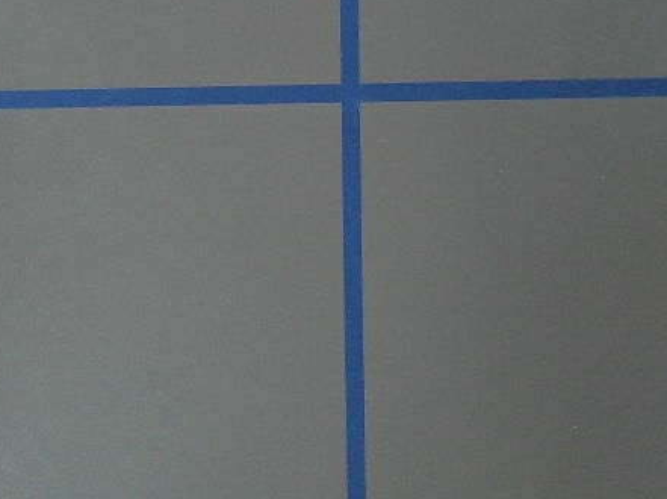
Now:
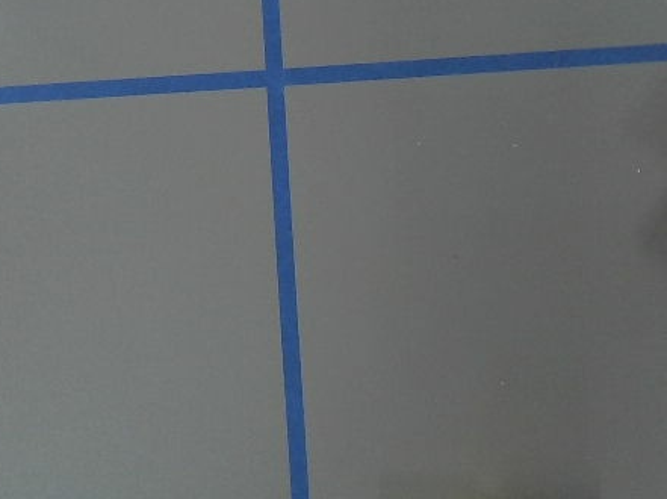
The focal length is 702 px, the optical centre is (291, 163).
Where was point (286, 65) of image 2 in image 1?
[363, 80]
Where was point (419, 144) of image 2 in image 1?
[501, 170]
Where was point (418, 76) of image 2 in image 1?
[503, 98]
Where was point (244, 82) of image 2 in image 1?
[318, 96]
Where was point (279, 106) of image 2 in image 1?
[353, 123]
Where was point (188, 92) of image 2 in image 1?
[258, 105]
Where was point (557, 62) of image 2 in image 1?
[653, 90]
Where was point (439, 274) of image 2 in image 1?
[514, 308]
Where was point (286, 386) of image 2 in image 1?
[348, 416]
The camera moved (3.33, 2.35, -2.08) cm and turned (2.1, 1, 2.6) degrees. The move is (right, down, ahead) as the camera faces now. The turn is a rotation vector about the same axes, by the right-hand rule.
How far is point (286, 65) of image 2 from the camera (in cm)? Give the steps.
In image 1: (363, 80)
Lens distortion: small
Without the rotation = (363, 80) rotated by (-2.1, -1, -2.6) degrees = (347, 103)
Disparity in x = 347 − 286 = 61 px
Pixels from centre = 347 − 291 = 56 px
Depth = (focal length × move right − pixels from centre × move ahead) / disparity = (702 × 3.33 − 56 × (-2.08)) / 61 = (2337.66 − (-116.48)) / 61 = 2454.14 / 61 = 40.2 cm
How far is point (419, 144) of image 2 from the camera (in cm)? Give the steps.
In image 1: (501, 170)
Lens distortion: small
Without the rotation = (501, 170) rotated by (-2.1, -1, -2.6) degrees = (489, 186)
Disparity in x = 489 − 419 = 70 px
Pixels from centre = 489 − 291 = 198 px
Depth = (focal length × move right − pixels from centre × move ahead) / disparity = (702 × 3.33 − 198 × (-2.08)) / 70 = (2337.66 − (-411.84)) / 70 = 2749.5 / 70 = 39.3 cm
